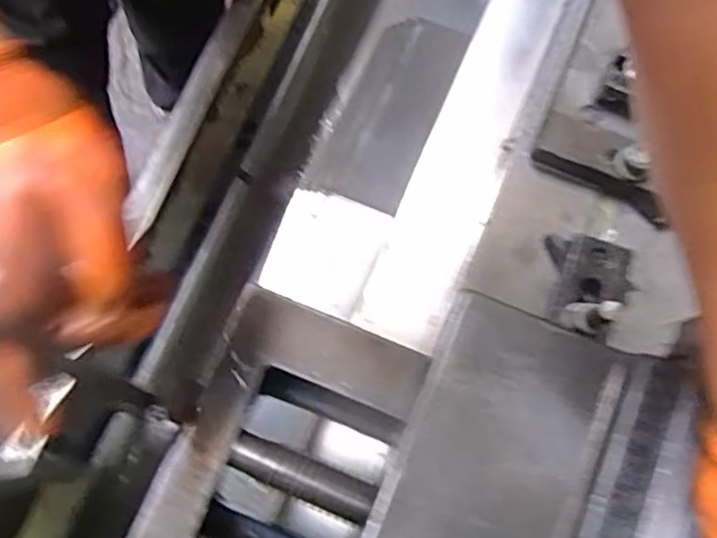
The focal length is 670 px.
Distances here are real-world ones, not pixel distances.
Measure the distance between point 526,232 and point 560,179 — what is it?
6.7 cm

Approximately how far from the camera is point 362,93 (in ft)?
3.227

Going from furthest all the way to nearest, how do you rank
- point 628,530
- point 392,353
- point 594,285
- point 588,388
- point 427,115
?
point 427,115, point 594,285, point 392,353, point 588,388, point 628,530

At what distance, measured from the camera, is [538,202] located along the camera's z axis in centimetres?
63.0

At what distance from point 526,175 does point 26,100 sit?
1.467 ft

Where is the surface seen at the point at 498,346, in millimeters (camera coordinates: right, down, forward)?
(87, 48, 419)

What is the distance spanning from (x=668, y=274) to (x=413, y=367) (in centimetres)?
29.6

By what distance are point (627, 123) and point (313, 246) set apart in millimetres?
424

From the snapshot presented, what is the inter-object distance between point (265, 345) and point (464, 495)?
162mm

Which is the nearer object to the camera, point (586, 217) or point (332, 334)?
point (332, 334)

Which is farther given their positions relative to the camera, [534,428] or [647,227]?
[647,227]

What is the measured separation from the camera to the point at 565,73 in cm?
63.4

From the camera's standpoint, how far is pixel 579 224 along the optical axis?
638mm

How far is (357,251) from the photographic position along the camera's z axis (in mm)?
868

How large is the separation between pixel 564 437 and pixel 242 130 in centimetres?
70.7

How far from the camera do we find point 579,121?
0.624m

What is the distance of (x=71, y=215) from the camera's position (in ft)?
0.976

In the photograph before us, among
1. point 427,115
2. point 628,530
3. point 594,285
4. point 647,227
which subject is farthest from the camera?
point 427,115

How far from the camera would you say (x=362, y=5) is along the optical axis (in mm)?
1117

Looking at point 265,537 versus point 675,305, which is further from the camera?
point 675,305

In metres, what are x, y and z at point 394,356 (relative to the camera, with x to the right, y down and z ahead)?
(0.025, 0.061, 0.470)

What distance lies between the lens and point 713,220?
25.4cm

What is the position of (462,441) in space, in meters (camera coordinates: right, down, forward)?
(0.063, 0.104, 0.406)
